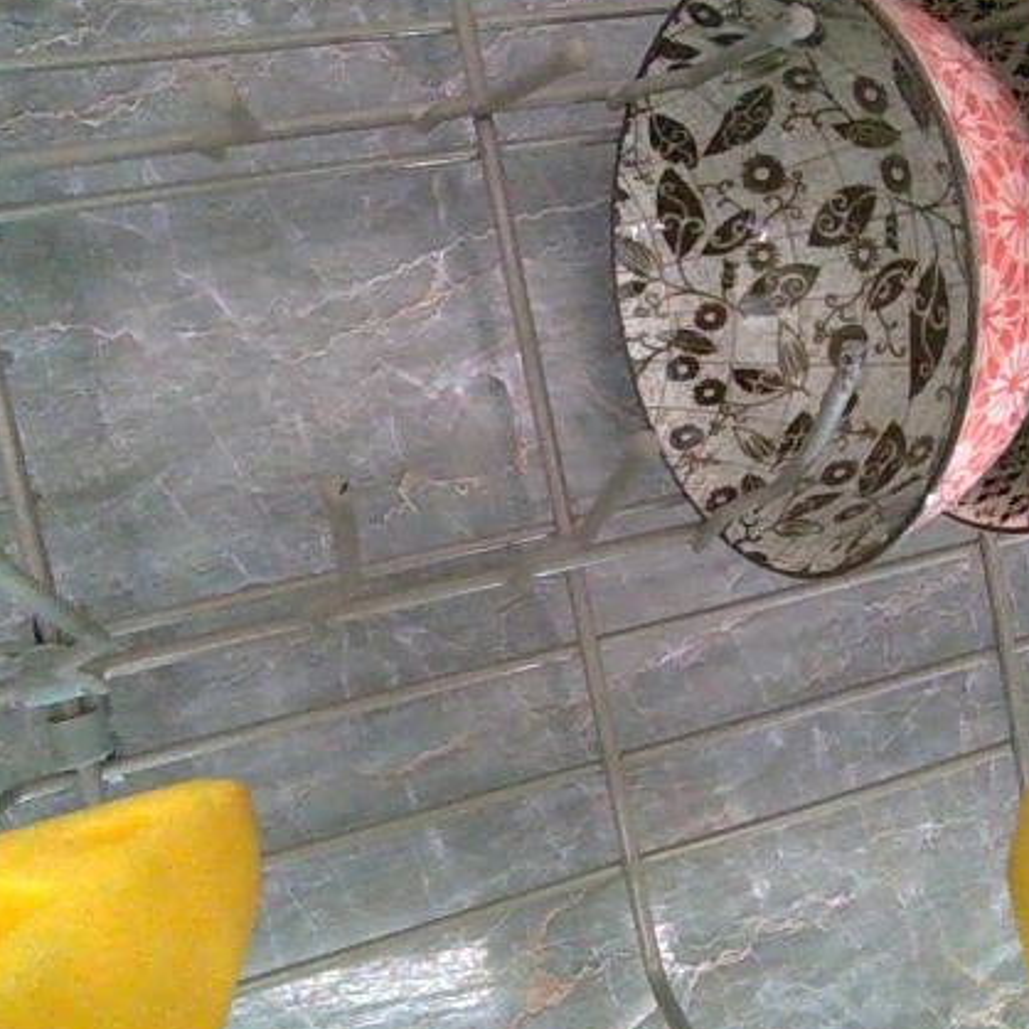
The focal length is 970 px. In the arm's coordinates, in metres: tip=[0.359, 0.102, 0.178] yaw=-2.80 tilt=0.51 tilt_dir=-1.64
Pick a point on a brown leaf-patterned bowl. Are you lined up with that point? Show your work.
Brown leaf-patterned bowl: at (791, 203)
Going straight down, the gripper lands at: (501, 609)
Error right in the image ≈ 0.067 m
Error up in the image ≈ 0.100 m
Image right, in the arm's axes = (cos(yaw), sin(yaw)) = (cos(-2.80), sin(-2.80)) = (-0.942, -0.335)
Image up, in the arm's axes = (-sin(yaw), cos(yaw)) = (0.335, -0.942)
Move = error right × image right + error up × image up = 0.067 × (-0.942, -0.335) + 0.100 × (0.335, -0.942) = (-0.030, -0.117) m
Target = tip + move = (0.359, 0.102) + (-0.030, -0.117) = (0.329, -0.015) m
Length of the move = √((-0.030)² + (-0.117)²) = 0.121 m
Lined up (within 0.02 m)? 0.121 ≥ 0.02, so no
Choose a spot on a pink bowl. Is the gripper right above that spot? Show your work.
Pink bowl: at (1005, 166)
Going straight down, the gripper lands at: (501, 609)
Error right in the image ≈ 0.067 m
Error up in the image ≈ 0.081 m
Image right, in the arm's axes = (cos(yaw), sin(yaw)) = (cos(-2.80), sin(-2.80)) = (-0.942, -0.335)
Image up, in the arm's axes = (-sin(yaw), cos(yaw)) = (0.335, -0.942)
Move = error right × image right + error up × image up = 0.067 × (-0.942, -0.335) + 0.081 × (0.335, -0.942) = (-0.036, -0.099) m
Target = tip + move = (0.359, 0.102) + (-0.036, -0.099) = (0.323, 0.003) m
Length of the move = √((-0.036)² + (-0.099)²) = 0.105 m
Lined up (within 0.02 m)? 0.105 ≥ 0.02, so no
